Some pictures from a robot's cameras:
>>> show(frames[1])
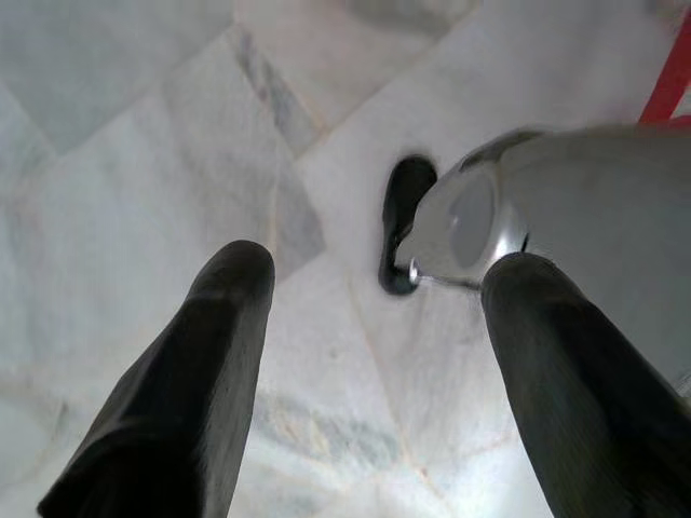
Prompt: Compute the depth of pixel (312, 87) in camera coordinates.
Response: Approximately 60.6 cm.

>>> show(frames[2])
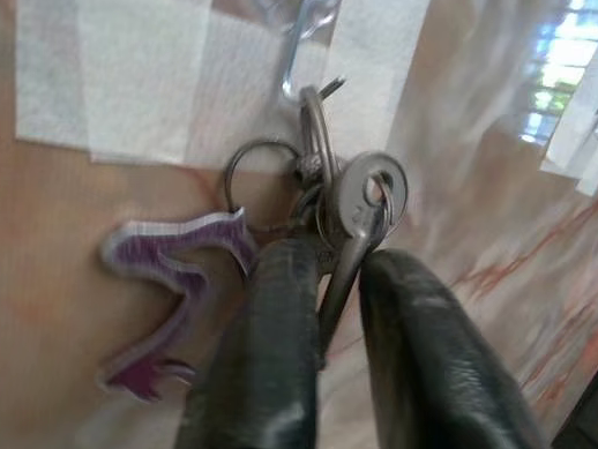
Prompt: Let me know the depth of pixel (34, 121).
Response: 8.4 cm, roughly.

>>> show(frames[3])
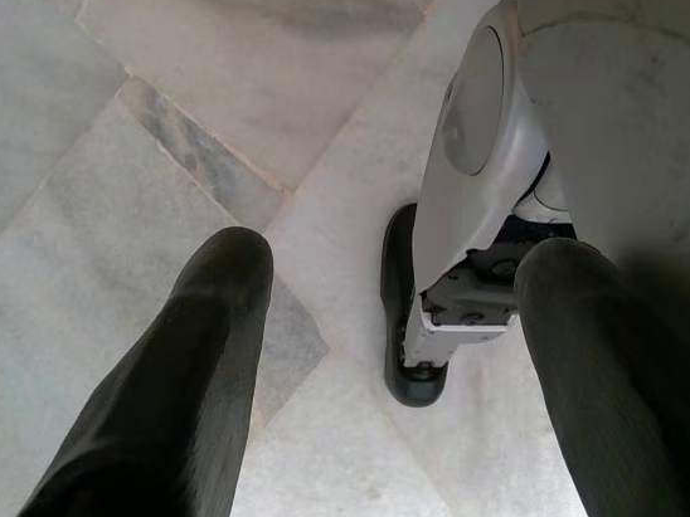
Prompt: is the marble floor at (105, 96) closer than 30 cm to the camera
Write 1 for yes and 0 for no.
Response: 0

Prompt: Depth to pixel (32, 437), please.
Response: I'd estimate 54.7 cm.

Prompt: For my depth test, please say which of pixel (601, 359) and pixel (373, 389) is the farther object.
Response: It would be pixel (373, 389).

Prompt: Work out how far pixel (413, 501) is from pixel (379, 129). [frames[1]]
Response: Roughly 55.7 cm in a straight line.

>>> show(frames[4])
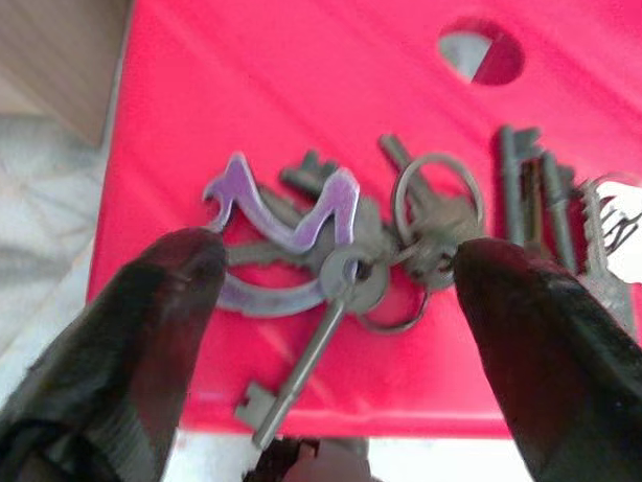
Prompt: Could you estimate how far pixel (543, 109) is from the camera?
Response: It's about 14.8 cm away.

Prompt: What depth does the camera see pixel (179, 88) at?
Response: It's about 14.6 cm away.

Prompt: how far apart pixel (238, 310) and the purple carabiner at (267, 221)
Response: Looks like 2.7 cm.

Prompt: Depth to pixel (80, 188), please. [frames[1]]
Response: It's roughly 63.1 cm from the lens.

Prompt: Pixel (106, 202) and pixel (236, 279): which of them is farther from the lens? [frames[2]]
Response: Pixel (236, 279) is the more distant one.

